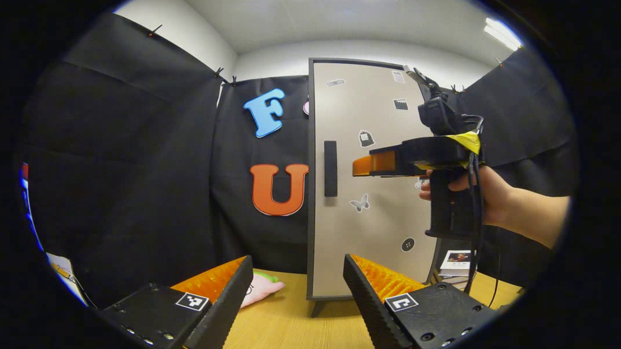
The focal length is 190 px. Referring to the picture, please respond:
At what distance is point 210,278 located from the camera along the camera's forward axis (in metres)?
0.094

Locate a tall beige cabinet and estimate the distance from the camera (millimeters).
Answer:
[374,197], 450 millimeters

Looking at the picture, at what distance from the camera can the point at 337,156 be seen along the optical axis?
1.536 ft

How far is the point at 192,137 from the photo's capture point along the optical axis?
0.834 metres

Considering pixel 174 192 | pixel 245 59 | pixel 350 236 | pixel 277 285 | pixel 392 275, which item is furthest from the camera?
pixel 245 59

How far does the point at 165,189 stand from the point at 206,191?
0.256m

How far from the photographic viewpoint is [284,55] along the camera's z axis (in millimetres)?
1662

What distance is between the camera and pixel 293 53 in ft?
5.416

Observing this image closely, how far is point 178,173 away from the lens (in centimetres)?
75.0

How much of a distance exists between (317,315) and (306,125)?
1.025m

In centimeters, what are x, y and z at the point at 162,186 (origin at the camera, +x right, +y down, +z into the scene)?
(-69.1, 6.5, 66.3)

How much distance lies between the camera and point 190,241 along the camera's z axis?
75.8 cm

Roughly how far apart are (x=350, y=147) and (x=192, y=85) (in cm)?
98.0

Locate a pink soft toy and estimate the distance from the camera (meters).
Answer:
(263,286), 0.509 meters

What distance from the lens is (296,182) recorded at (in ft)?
3.039

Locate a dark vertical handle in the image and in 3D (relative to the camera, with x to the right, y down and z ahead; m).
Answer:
(330, 168), at (0.049, -0.017, 0.453)

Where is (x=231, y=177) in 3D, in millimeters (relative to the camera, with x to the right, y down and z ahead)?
(-439, 16, 962)

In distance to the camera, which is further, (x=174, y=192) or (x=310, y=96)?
(x=174, y=192)

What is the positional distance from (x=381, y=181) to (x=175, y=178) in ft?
2.921

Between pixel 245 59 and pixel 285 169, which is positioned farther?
pixel 245 59
